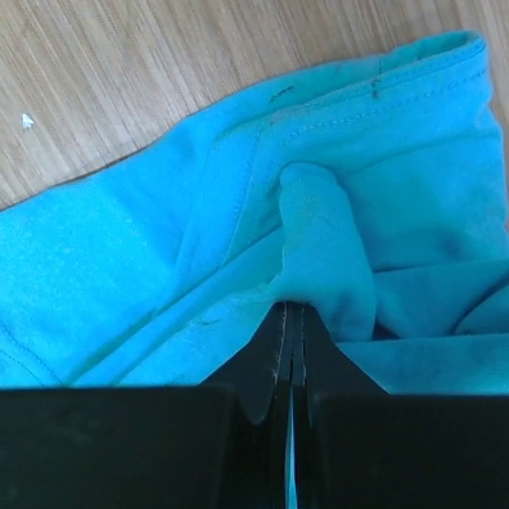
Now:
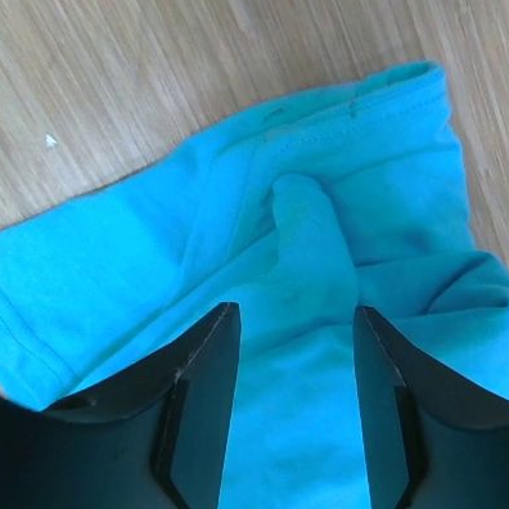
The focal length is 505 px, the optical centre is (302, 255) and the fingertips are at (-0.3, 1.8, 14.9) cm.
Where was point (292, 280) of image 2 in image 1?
[299, 287]
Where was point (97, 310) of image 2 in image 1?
[82, 312]
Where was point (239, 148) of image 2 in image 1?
[242, 132]
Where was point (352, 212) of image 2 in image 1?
[372, 209]
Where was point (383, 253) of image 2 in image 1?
[406, 258]
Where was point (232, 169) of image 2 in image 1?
[233, 156]
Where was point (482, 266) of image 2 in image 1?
out of view
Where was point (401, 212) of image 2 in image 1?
[429, 210]
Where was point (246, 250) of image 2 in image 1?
[248, 249]
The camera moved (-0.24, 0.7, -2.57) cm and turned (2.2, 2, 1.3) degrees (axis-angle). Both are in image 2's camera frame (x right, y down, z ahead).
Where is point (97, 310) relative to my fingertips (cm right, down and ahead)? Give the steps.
In image 1: (82, 312)
Lens distortion: small
Without the rotation = (82, 312) rotated by (-2.2, -2, -1.3) degrees = (61, 338)
Disparity in x = 61 - 97 = -36 px
Pixels from centre = 61 - 302 = -241 px
Depth = (focal length * move right - pixels from centre * move ahead) / disparity = (505 * (-0.24) - (-241) * (-2.57)) / (-36) = (-121.2 - 619.37) / (-36) = -740.57 / (-36) = 20.6 cm
Right of the camera = (x - centre x) * depth / focal length = (97 - 302) * 20.6 / 505 = -8.4 cm
Down from the camera = (y - centre y) * depth / focal length = (310 - 255) * 20.6 / 505 = 2.2 cm
Offset = (right, down, depth) - fingertips = (-8.4, 2.2, 20.6) - (-0.3, 1.8, 14.9) = (-8.1, 0.4, 5.7) cm
Between the fingers? no
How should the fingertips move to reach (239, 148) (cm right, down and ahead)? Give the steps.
In image 1: (242, 132)
Lens distortion: small
Without the rotation = (242, 132) rotated by (-2.2, -2, -1.3) degrees = (222, 153)
Disparity in x = 222 - 239 = -17 px
Pixels from centre = 222 - 302 = -80 px
Depth = (focal length * move right - pixels from centre * move ahead) / disparity = (505 * (-0.24) - (-80) * (-2.57)) / (-17) = (-121.2 - 205.6) / (-17) = -326.8 / (-17) = 19.2 cm
Right of the camera = (x - centre x) * depth / focal length = (239 - 302) * 19.2 / 505 = -2.4 cm
Down from the camera = (y - centre y) * depth / focal length = (148 - 255) * 19.2 / 505 = -4.1 cm
Offset = (right, down, depth) - fingertips = (-2.4, -4.1, 19.2) - (-0.3, 1.8, 14.9) = (-2.1, -5.9, 4.3) cm
Between the fingers? no
